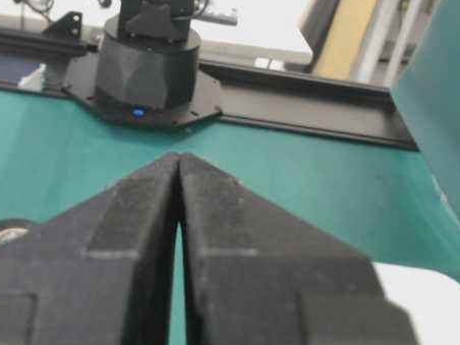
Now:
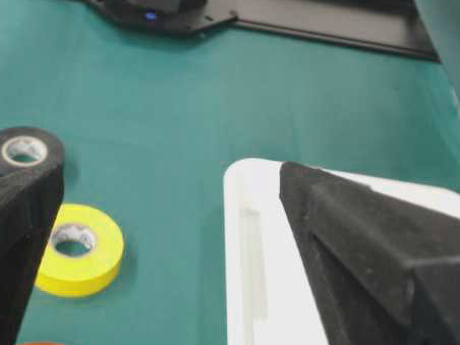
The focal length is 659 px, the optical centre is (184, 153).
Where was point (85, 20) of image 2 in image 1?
[76, 118]
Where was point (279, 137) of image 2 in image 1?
hidden
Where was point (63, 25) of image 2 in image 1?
[54, 123]
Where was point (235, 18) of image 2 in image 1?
[220, 113]
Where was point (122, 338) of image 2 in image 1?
out of view
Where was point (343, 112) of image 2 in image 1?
[328, 200]
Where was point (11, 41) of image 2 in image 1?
[4, 138]
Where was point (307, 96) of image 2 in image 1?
[293, 185]
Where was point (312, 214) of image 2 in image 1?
on the gripper
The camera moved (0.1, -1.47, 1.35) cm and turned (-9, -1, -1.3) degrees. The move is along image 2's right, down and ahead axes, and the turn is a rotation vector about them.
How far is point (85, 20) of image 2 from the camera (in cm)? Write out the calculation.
Match in image 1: (76, 118)
Lens distortion: small
With the camera's turn undone = (76, 118) rotated by (9, 1, 1.3) degrees = (88, 10)
Shift in y = 10 - 20 = -10 px
Pixels from centre = 10 - 153 = -143 px
Depth = (focal length · move down - pixels from centre · move ahead) / shift = (659 · (-1.47) - (-143) · 1.35) / (-10) = (-968.73 - (-193.05)) / (-10) = -775.68 / (-10) = 77.6 cm
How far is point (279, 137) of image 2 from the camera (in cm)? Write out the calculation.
Match in image 1: hidden, so can't triangulate
Estimated depth ≈ 66.0 cm
